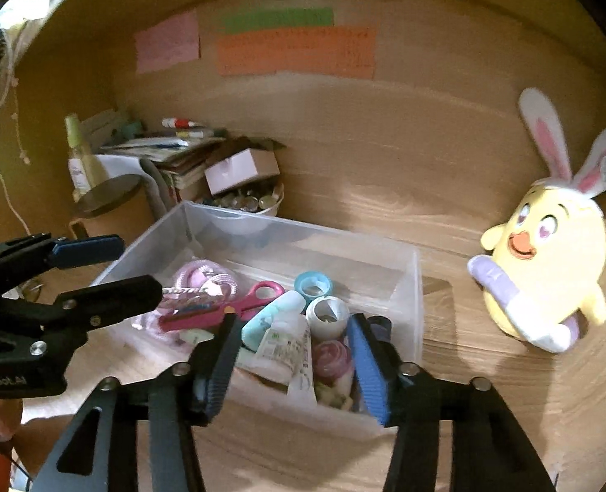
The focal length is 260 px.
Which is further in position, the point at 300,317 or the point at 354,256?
the point at 354,256

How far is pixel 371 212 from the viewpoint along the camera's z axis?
13.47 inches

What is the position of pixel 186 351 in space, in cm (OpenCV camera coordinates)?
(-9.6, 8.7, 18.3)

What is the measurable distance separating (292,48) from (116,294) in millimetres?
312

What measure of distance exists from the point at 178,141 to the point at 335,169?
0.200 meters

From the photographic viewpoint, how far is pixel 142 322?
190mm

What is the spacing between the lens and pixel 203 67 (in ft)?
0.926

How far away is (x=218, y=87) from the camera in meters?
0.297

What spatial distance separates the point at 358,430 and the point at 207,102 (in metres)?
0.429

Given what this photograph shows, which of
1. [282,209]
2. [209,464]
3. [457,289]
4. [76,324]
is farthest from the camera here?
[282,209]

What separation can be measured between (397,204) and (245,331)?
0.820 feet

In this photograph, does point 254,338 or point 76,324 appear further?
point 254,338

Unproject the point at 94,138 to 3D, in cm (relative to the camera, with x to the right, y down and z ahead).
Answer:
(-32.3, -17.7, 27.5)

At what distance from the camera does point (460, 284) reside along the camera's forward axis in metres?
0.285

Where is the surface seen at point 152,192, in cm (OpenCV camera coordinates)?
(-17.8, -6.7, 26.4)

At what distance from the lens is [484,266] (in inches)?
8.46

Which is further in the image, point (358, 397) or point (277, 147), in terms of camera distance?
point (277, 147)

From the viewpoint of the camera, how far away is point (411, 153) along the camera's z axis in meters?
0.278

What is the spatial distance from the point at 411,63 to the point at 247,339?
12.75 inches

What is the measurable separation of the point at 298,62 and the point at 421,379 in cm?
32.7

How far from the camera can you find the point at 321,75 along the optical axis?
0.256 metres

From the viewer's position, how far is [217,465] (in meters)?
0.129

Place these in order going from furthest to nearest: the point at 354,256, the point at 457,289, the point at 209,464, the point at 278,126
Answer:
the point at 278,126, the point at 457,289, the point at 354,256, the point at 209,464
